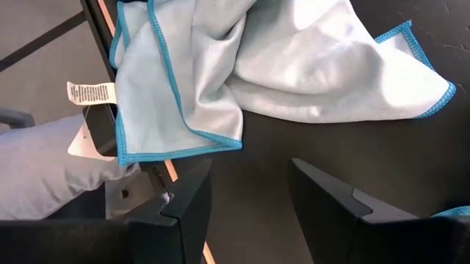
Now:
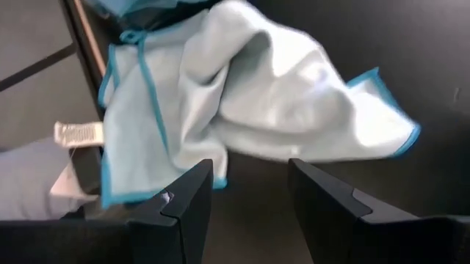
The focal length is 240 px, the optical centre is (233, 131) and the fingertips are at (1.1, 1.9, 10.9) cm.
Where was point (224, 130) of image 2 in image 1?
[240, 89]
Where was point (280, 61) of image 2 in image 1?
[301, 13]
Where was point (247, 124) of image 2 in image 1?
[263, 84]
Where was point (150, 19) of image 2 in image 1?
out of view
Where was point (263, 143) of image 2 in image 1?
[281, 104]
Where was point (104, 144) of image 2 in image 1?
[117, 103]
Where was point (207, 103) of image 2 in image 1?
[222, 61]
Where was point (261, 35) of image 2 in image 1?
out of view
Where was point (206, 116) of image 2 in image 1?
[221, 75]
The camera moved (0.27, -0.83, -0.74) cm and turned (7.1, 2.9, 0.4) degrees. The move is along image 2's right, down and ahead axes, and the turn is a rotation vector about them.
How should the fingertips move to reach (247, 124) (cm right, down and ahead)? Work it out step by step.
Match in image 1: (263, 84)
Lens distortion: small
Without the rotation = (263, 84) rotated by (-7.1, -2.9, -0.4) degrees = (250, 114)
Parallax in y = 114 - 124 = -10 px
Pixels from centre = 114 - 131 = -17 px
Depth = (focal length * move down - pixels from centre * move ahead) / parallax = (240 * (-0.83) - (-17) * (-0.74)) / (-10) = (-199.2 - 12.58) / (-10) = -211.78 / (-10) = 21.2 cm
Right of the camera = (x - centre x) * depth / focal length = (247 - 233) * 21.2 / 240 = 1.2 cm
Down from the camera = (y - centre y) * depth / focal length = (124 - 131) * 21.2 / 240 = -0.6 cm
From the fingertips = (right, down, depth) - fingertips = (1.2, -0.6, 21.2) - (1.1, 1.9, 10.9) = (0.1, -2.5, 10.3) cm
Between the fingers? no
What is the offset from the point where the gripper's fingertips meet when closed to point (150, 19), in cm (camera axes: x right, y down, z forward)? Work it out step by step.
Match in image 1: out of view, so can't triangulate
Depth: about 26.5 cm
Right of the camera = (x - centre x) * depth / focal length = (150 - 233) * 26.5 / 240 = -9.2 cm
Down from the camera = (y - centre y) * depth / focal length = (19 - 131) * 26.5 / 240 = -12.4 cm
From the fingertips = (right, down, depth) - fingertips = (-9.2, -12.4, 26.5) - (1.1, 1.9, 10.9) = (-10.3, -14.3, 15.6) cm
Between the fingers? no
